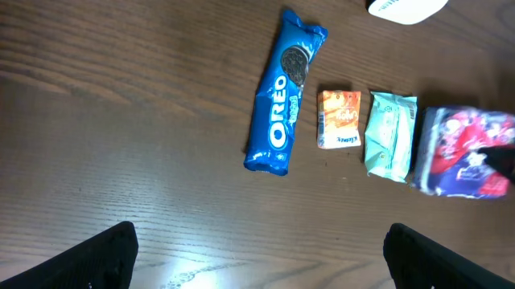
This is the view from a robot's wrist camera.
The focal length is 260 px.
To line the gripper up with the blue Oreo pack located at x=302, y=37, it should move 5.1 cm right and 5.1 cm up.
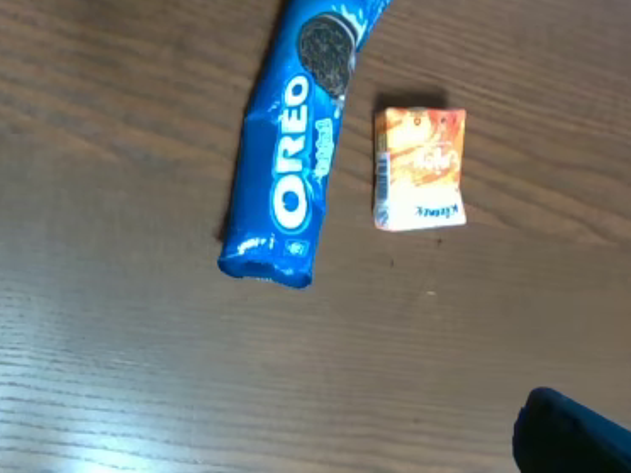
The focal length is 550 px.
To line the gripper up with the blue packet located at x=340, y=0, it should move 4.9 cm right and 4.9 cm up.
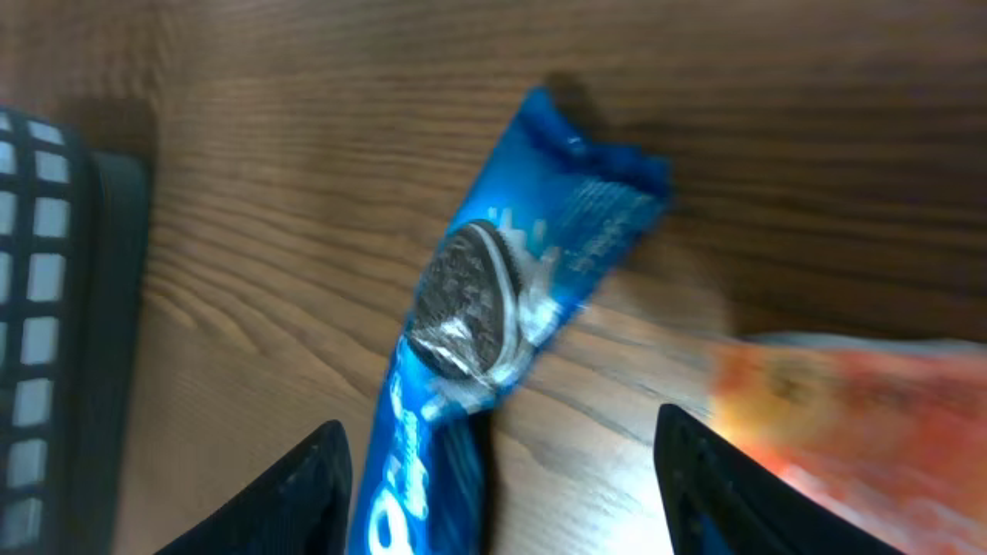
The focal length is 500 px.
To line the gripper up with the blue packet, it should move 2.0 cm right and 3.4 cm up.
